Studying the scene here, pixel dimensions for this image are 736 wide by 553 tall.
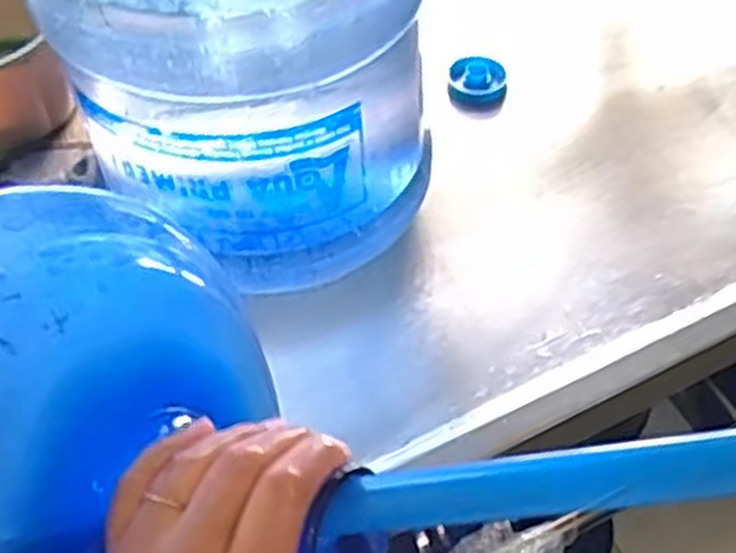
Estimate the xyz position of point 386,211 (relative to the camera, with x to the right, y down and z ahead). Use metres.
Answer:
(0.014, -0.047, 0.658)

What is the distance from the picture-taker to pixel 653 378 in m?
0.63

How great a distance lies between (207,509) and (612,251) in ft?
1.54

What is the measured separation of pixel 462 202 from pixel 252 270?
7.88 inches

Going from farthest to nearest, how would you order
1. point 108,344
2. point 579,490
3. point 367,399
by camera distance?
1. point 367,399
2. point 108,344
3. point 579,490

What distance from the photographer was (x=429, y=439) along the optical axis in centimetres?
58.9

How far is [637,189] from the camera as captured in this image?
0.73m

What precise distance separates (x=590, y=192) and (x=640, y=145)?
0.271ft

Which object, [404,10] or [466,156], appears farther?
[466,156]

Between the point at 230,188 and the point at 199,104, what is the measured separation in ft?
0.23

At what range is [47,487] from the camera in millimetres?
329

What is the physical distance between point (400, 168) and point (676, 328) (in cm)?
23.0

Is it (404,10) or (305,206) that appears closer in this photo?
(404,10)

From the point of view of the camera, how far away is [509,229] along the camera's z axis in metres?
0.72

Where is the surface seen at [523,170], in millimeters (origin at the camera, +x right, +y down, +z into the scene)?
(133, -91, 764)

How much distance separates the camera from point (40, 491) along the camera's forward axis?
32.7 cm

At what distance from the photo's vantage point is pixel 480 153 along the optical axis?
2.559ft

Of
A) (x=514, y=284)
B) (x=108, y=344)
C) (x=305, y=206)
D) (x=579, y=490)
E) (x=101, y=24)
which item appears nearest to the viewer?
(x=579, y=490)

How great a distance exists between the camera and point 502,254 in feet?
2.32

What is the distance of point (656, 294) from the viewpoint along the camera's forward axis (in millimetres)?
664

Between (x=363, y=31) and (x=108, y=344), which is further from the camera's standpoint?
(x=363, y=31)

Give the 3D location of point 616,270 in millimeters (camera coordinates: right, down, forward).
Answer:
(191, -4, 677)

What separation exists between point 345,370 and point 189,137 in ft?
0.91
